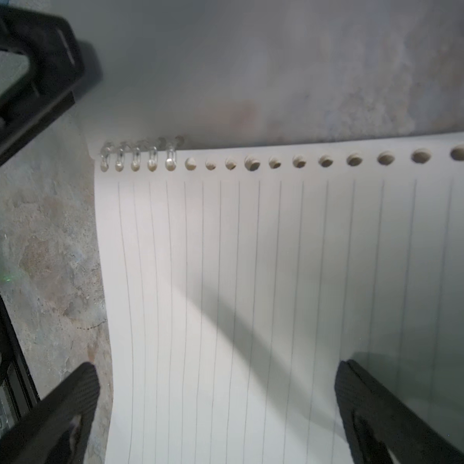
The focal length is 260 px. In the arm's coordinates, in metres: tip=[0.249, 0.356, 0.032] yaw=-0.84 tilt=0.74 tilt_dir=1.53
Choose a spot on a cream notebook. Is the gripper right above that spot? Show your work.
Cream notebook: pixel (394, 255)
Where the gripper would land: (247, 348)
Error right in the picture: about 0.056 m
Error up in the picture: about 0.043 m
Picture right, in the arm's axes = (cos(yaw), sin(yaw)) = (cos(-0.84), sin(-0.84)) = (0.667, -0.745)
Picture up, in the arm's axes = (-sin(yaw), cos(yaw)) = (0.745, 0.667)
Move = error right * picture right + error up * picture up = 0.056 * (0.667, -0.745) + 0.043 * (0.745, 0.667) = (0.069, -0.013) m
Target = tip + move = (0.249, 0.356) + (0.069, -0.013) = (0.318, 0.343) m
Length of the move = sqrt(0.069^2 + (-0.013)^2) = 0.070 m
Lined up (within 0.02 m)? 0.070 >= 0.02, so no
